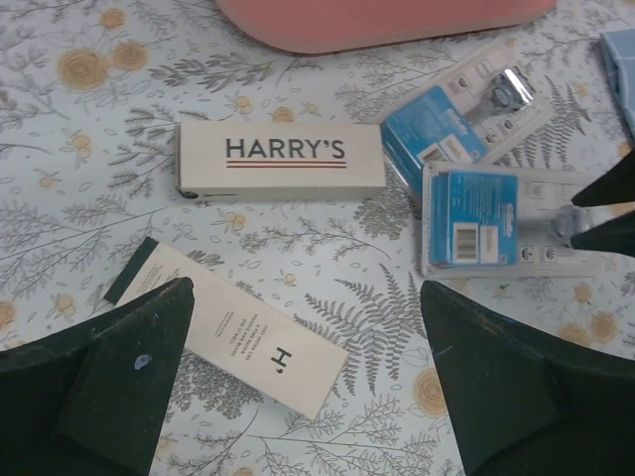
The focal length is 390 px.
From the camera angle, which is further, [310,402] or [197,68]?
[197,68]

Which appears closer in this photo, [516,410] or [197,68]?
[516,410]

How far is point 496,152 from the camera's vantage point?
0.39m

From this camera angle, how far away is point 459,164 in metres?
0.35

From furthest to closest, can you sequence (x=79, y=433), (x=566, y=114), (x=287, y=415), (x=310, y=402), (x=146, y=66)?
1. (x=566, y=114)
2. (x=146, y=66)
3. (x=287, y=415)
4. (x=310, y=402)
5. (x=79, y=433)

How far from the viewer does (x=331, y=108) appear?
36.4cm

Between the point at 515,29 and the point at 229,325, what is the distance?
16.97 inches

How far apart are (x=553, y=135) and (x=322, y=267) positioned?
0.29 metres

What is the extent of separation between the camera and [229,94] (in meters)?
0.35

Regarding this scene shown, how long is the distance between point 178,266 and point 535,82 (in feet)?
1.34

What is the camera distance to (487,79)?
1.310 ft

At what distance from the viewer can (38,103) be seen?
1.043 feet

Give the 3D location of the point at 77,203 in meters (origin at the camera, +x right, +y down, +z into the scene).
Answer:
(-0.186, -0.030, 0.310)

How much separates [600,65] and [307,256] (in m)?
0.40

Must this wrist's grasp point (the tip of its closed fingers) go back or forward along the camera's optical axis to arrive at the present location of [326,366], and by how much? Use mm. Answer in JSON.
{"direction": "forward", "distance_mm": 140}

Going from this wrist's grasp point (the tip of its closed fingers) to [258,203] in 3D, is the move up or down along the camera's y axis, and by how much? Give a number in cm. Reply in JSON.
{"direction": "up", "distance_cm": 5.1}

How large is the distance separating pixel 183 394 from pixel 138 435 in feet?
0.70

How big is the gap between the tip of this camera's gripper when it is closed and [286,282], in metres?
0.18

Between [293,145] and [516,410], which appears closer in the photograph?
[516,410]

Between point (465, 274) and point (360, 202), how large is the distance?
0.389ft

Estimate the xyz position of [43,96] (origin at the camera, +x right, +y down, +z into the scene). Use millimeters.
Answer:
(-222, -121, 320)

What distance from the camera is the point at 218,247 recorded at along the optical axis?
324 mm

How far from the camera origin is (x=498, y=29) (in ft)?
1.36

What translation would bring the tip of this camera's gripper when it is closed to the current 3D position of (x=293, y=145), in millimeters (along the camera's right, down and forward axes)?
(-12, -95, 164)

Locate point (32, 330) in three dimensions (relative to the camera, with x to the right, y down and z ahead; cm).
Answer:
(-20.8, 6.7, 28.8)

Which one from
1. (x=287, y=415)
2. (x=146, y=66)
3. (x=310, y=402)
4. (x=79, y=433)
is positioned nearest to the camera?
(x=79, y=433)

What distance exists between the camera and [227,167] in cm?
30.1
